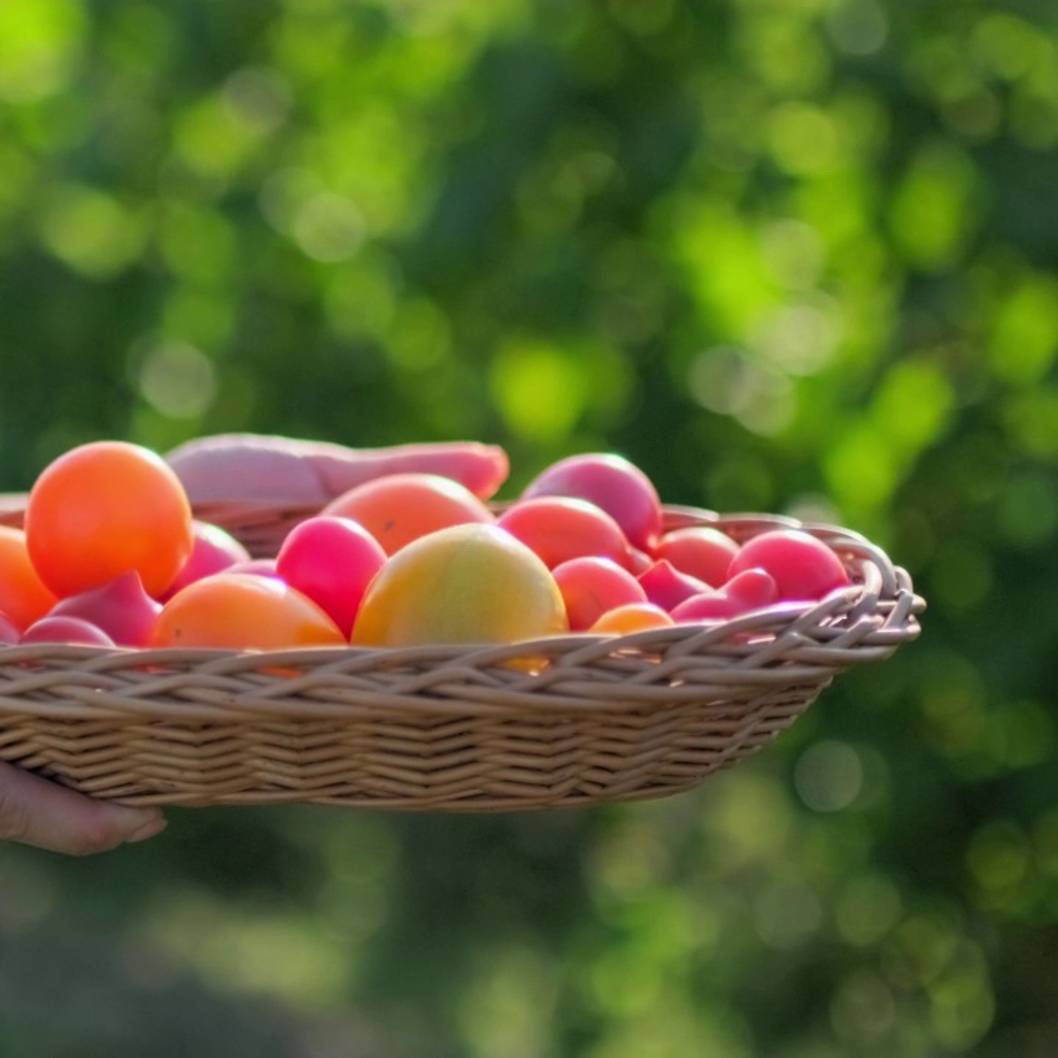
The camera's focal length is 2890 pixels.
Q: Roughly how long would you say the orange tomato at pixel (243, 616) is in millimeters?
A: 64mm.
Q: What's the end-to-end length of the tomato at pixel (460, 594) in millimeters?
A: 73mm.
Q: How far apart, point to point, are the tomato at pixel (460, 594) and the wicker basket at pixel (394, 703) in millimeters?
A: 82mm.
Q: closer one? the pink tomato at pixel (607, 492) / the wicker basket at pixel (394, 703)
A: The wicker basket.
